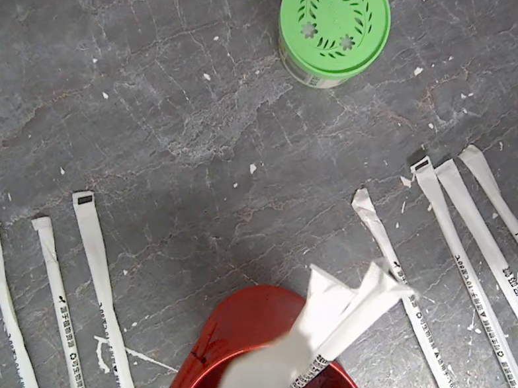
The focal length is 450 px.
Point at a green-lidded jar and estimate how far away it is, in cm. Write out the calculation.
Location: (337, 16)
Endpoints: (279, 23), (389, 23)
Size in the image = 389 − 279 = 110 px
Real size ≈ 6.7 cm
Distance = focal length × real size ÷ size in the image = 450 × 6.7 ÷ 110 = 27.4 cm
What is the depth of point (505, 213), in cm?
31.5
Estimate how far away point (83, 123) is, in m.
0.312
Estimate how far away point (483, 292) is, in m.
0.317
